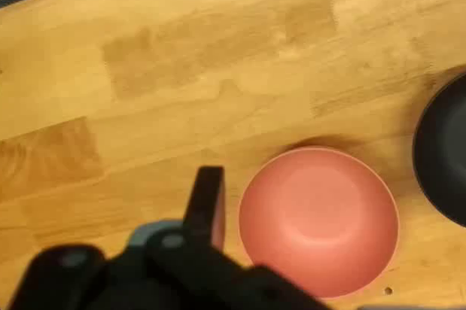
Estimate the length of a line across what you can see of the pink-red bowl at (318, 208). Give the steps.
Physical span ≈ 17.3 cm
Edge pixels: (250, 181), (391, 257)
Apparent span = sqrt((391 - 250)^2 + (257 - 181)^2) = 160 px
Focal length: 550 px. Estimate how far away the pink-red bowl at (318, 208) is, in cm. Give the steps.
Distance = focal length * physical span / apparent span = 550 * 17.3 / 160 = 59.5 cm
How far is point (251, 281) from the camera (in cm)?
9.4
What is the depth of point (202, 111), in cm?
63.7
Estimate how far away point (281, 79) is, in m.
0.610
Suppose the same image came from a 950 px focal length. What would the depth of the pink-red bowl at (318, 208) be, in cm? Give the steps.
Distance = focal length * physical span / apparent span = 950 * 17.3 / 160 = 102.7 cm
